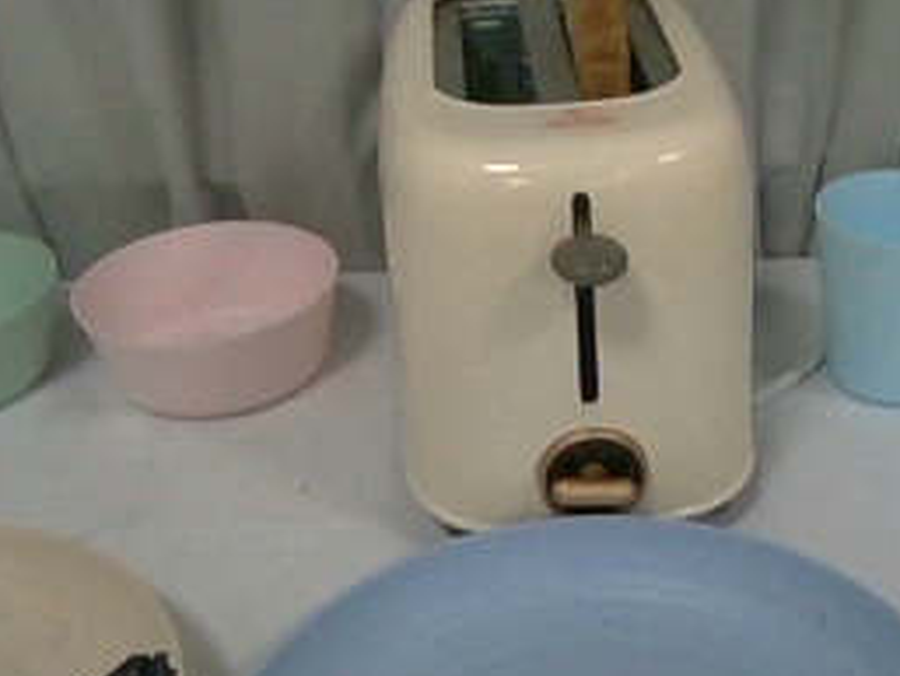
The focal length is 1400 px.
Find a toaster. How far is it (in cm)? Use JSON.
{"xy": [569, 236], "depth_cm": 44.6}
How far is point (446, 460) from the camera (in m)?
0.497
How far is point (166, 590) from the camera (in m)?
0.509
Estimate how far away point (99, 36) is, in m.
0.637
